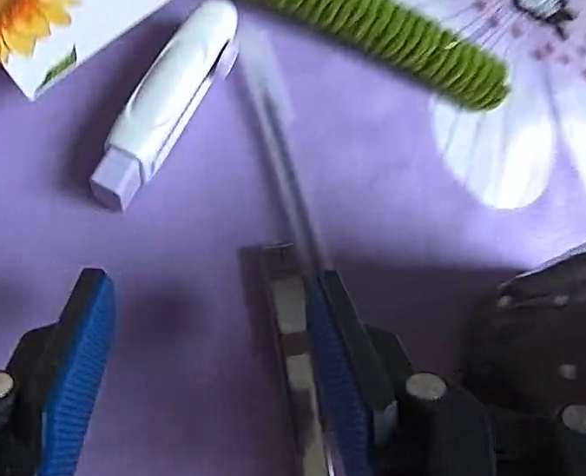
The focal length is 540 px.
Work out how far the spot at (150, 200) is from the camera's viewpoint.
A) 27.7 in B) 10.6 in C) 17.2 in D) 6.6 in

D) 6.6 in

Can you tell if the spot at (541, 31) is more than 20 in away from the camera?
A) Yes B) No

B) No

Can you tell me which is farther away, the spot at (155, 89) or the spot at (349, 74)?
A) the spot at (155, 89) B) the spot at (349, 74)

B) the spot at (349, 74)

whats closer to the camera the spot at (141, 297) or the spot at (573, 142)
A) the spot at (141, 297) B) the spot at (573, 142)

A) the spot at (141, 297)

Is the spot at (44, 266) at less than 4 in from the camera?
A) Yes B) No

B) No

